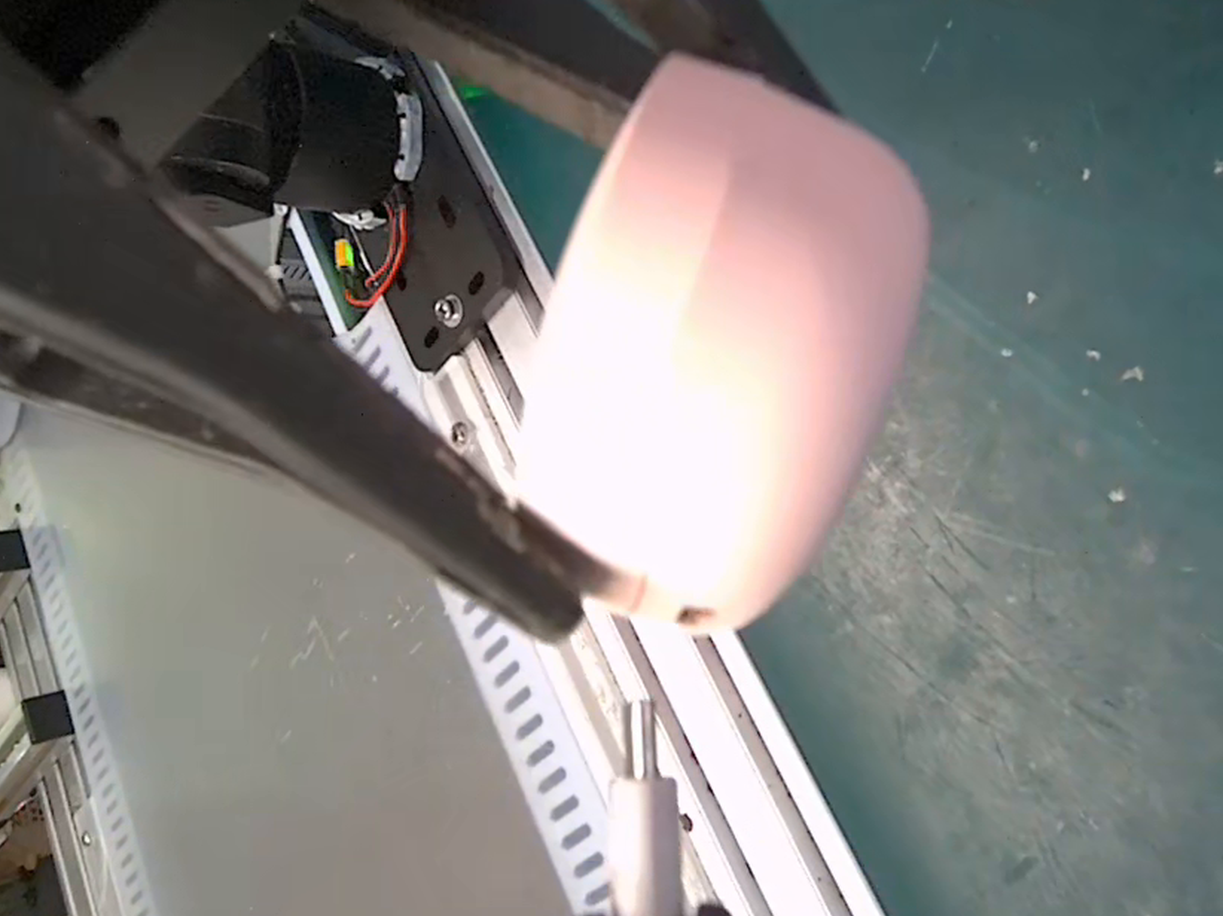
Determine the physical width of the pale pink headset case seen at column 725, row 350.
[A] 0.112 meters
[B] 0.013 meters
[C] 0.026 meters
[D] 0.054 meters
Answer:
C
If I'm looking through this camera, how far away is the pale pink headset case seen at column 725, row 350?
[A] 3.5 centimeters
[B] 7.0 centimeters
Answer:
B
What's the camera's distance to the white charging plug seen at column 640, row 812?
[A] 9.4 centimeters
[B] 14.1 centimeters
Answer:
A
